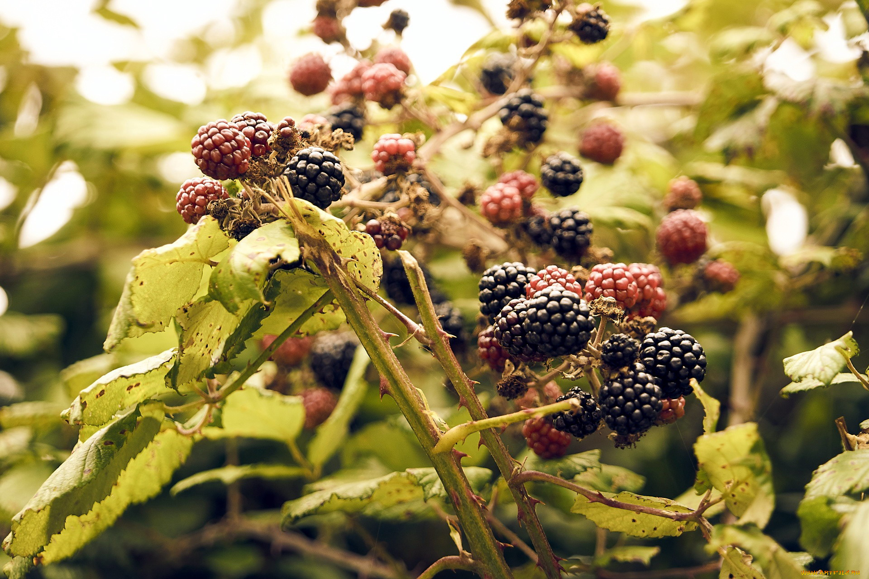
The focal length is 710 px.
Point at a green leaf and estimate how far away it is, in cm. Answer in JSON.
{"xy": [377, 493], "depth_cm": 19.7}
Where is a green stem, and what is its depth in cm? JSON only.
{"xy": [405, 402], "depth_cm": 16.2}
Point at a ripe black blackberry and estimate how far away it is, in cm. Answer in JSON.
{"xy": [545, 324], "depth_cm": 15.6}
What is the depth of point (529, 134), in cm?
22.8
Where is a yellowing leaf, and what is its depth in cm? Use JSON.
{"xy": [163, 281], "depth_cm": 15.7}
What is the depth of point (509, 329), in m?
0.165
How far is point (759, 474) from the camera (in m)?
0.156
